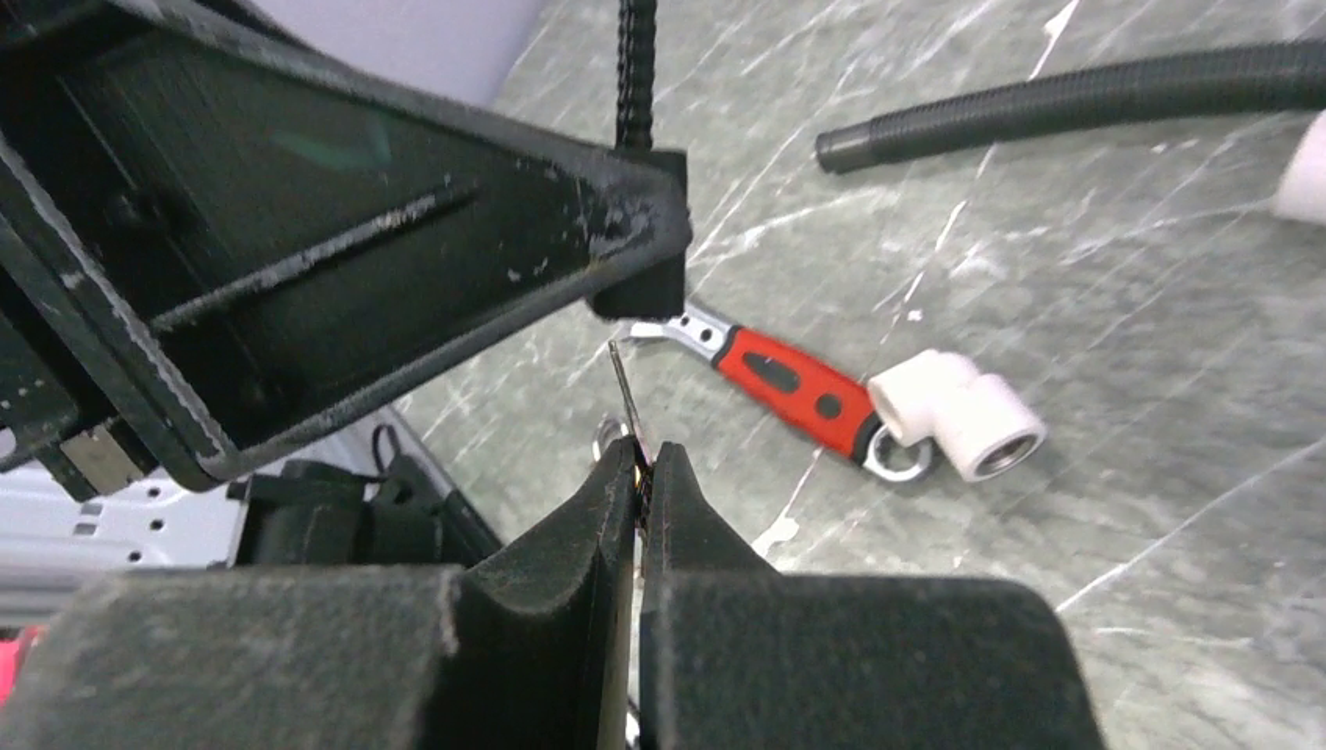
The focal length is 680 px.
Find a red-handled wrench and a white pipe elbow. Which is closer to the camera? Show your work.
Red-handled wrench: at (817, 399), depth ≈ 33.9 cm
White pipe elbow: at (946, 402), depth ≈ 27.9 cm
Compare the depths: 27.9 < 33.9
Closer: white pipe elbow
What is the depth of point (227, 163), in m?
0.100
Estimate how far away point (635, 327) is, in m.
0.437
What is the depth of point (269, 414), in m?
0.107
